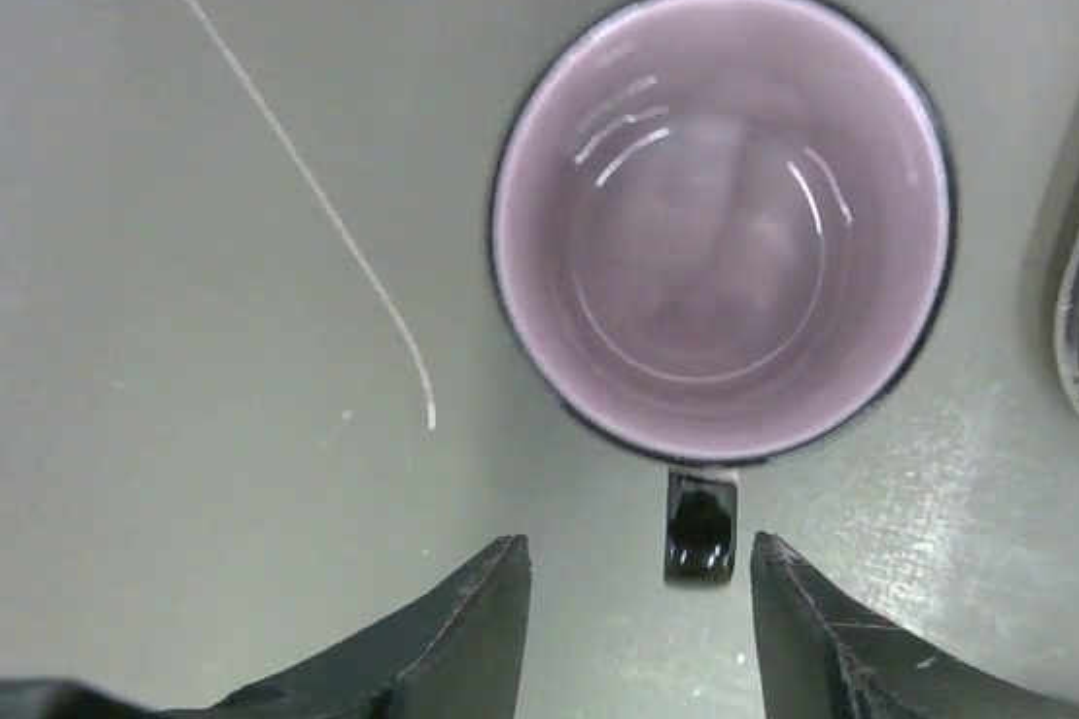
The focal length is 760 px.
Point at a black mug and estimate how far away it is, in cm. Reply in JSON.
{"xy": [720, 224], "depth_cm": 21.7}
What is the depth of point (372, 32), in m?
0.21
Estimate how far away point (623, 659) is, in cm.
25.0
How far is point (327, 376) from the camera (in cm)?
23.3
